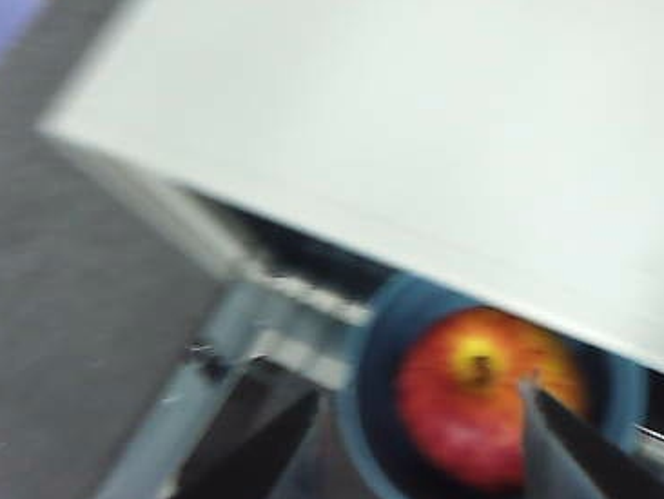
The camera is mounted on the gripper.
For alignment with the apple at (472,389), the direction of travel is right.
Compared with the jaws, the bowl at (372,436) is off to the left.
Aligning the fingers with the bowl at (372,436), as seen in the wrist camera, takes a vertical move of 4.3 inches down.
The fingertips would come level with the apple at (472,389) after a forward move of 5.9 inches.
